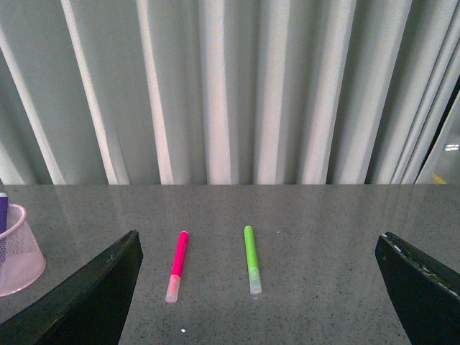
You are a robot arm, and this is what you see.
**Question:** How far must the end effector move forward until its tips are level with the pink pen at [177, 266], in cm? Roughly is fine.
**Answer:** 23 cm

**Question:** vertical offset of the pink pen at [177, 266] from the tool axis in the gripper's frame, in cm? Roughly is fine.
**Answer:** down: 27 cm

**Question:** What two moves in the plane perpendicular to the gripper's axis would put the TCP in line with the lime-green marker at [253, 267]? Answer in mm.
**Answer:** right: 26 mm, down: 265 mm

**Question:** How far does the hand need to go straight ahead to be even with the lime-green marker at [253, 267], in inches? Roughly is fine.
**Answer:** 9 in

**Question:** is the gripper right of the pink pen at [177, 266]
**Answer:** yep

